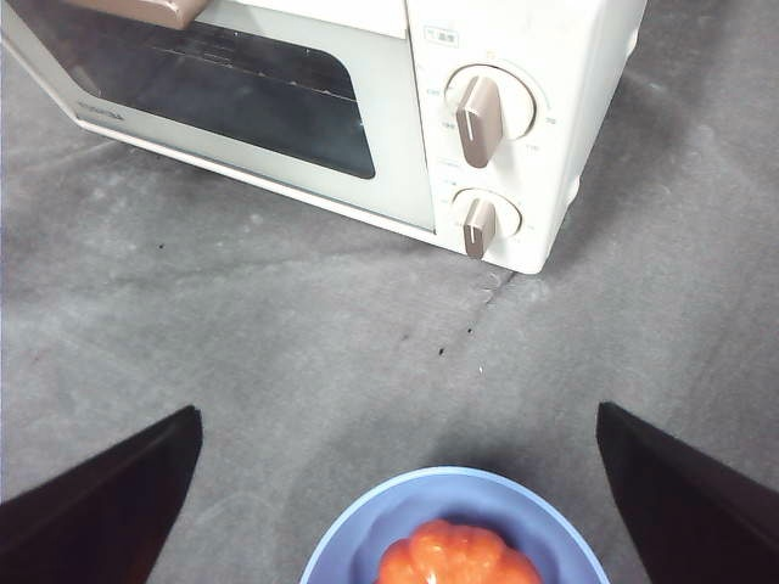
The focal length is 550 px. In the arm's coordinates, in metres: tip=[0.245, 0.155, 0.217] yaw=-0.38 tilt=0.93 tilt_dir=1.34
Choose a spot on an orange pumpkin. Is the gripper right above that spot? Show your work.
Orange pumpkin: pixel (444, 552)
Where the gripper would land: (458, 521)
Gap right in the image ≈ -0.006 m
Gap up in the image ≈ -0.013 m
Image right, in the arm's axes = (cos(yaw), sin(yaw)) = (cos(-0.38), sin(-0.38)) = (0.929, -0.371)
Image up, in the arm's axes = (-sin(yaw), cos(yaw)) = (0.371, 0.929)
Move = gap right × image right + gap up × image up = -0.006 × (0.929, -0.371) + (-0.013) × (0.371, 0.929) = (-0.010, -0.010) m
New position = tip + move = (0.245, 0.155) + (-0.010, -0.010) = (0.235, 0.145) m
Length of the move = √((-0.010)² + (-0.010)²) = 0.014 m
Lined up (within 0.02 m)? 0.014 < 0.02, so yes
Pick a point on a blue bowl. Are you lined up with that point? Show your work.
Blue bowl: pixel (460, 495)
Where the gripper would land: (458, 521)
Gap right in the image ≈ 0.000 m
Gap up in the image ≈ 0.014 m
Image right, in the arm's axes = (cos(yaw), sin(yaw)) = (cos(-0.38), sin(-0.38)) = (0.929, -0.371)
Image up, in the arm's axes = (-sin(yaw), cos(yaw)) = (0.371, 0.929)
Move = gap right × image right + gap up × image up = 0.000 × (0.929, -0.371) + 0.014 × (0.371, 0.929) = (0.005, 0.013) m
New position = tip + move = (0.245, 0.155) + (0.005, 0.013) = (0.250, 0.168) m
Length of the move = √(0.005² + 0.013²) = 0.014 m
Lined up (within 0.02 m)? 0.014 < 0.02, so yes
